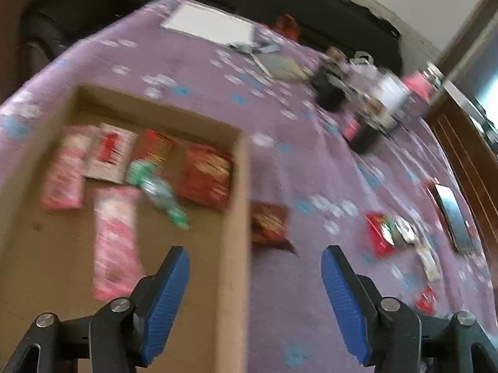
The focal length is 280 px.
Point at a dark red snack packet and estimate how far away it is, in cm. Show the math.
Position in the image: (205, 182)
Edges: (184, 168), (230, 183)
Size in pixels = sqrt((230 - 184)^2 + (183 - 168)^2) = 48 px
Actual size: about 4.9 cm
Depth = focal length * actual size / size in pixels = 280 * 4.9 / 48 = 28.6 cm
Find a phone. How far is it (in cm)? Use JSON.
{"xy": [457, 230], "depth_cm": 44.7}
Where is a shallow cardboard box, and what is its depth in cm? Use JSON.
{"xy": [32, 262], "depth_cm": 15.7}
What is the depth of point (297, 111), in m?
0.450
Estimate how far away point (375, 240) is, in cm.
33.2
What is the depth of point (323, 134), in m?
0.431
